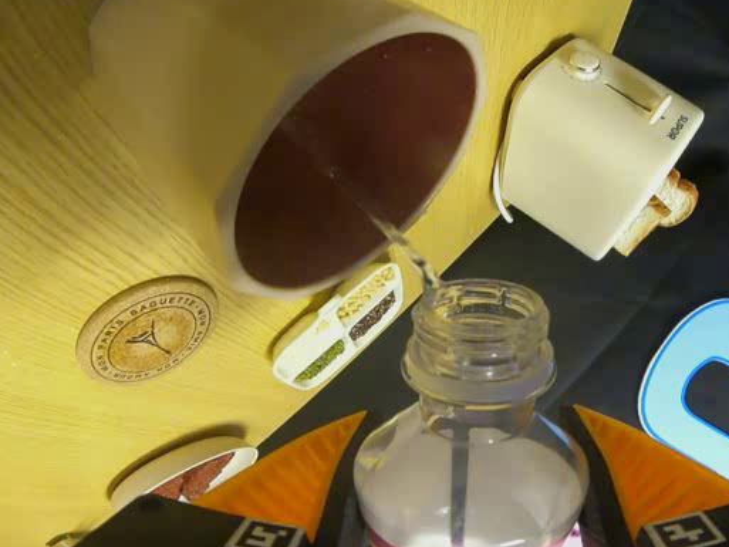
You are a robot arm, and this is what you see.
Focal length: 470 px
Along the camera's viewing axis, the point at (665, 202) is 38 centimeters out.
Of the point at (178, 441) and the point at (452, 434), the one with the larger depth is the point at (178, 441).
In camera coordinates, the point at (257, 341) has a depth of 36 centimeters.
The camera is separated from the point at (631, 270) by 61 centimeters.
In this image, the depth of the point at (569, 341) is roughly 59 centimeters.
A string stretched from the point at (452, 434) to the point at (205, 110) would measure 9 centimeters.
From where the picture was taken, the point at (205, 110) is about 6 centimeters away.
